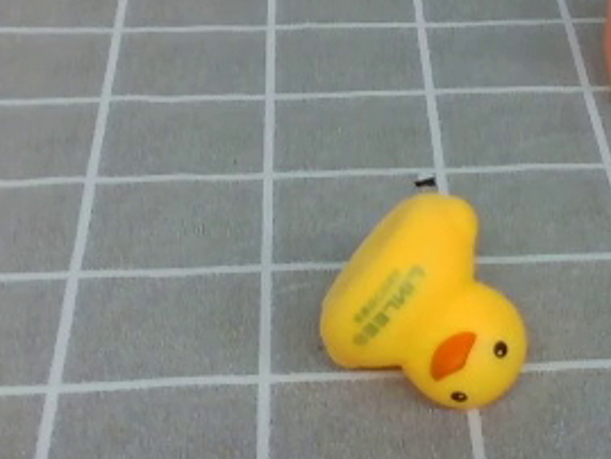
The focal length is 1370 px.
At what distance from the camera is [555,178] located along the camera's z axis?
0.39 meters

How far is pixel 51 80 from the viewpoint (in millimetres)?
433

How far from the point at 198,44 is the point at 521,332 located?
0.591ft

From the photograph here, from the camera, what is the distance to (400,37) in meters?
0.45

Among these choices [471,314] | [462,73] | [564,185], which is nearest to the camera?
[471,314]

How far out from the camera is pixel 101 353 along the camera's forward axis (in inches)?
13.45

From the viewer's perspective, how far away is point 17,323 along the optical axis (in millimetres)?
351

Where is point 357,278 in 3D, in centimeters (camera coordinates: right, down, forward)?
(1.2, 1.1, 31.1)

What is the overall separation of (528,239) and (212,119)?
106mm

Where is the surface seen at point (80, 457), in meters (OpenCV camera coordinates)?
(-0.050, 0.051, 0.316)

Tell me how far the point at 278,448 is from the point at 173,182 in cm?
10.4

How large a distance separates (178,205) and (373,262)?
9.1 centimetres

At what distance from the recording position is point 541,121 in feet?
1.34

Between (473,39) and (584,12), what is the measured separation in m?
0.04

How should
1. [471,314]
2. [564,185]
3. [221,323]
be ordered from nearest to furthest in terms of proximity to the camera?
[471,314] < [221,323] < [564,185]

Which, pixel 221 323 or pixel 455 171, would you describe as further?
pixel 455 171

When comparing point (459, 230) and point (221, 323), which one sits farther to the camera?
point (221, 323)

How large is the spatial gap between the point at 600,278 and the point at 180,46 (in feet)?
0.54

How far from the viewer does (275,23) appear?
45.6 centimetres

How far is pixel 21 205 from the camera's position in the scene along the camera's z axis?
388 millimetres

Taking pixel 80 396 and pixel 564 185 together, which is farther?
pixel 564 185

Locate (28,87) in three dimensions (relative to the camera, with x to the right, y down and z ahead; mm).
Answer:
(-83, -43, 431)

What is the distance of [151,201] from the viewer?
38.6cm
